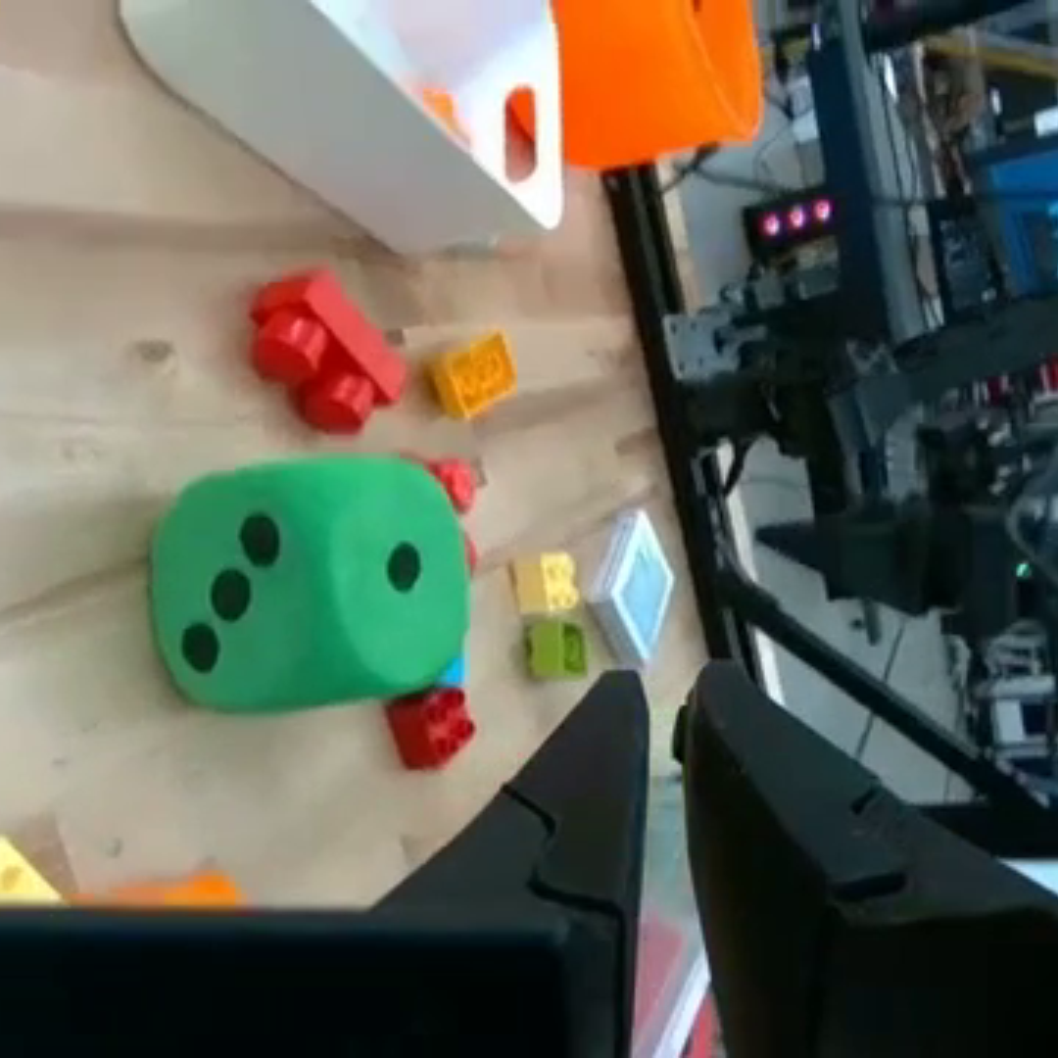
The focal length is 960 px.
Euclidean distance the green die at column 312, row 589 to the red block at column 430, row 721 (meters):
0.15
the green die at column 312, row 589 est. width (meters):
0.07
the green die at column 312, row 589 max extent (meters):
0.10
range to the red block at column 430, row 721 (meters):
0.41
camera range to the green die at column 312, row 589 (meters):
0.28
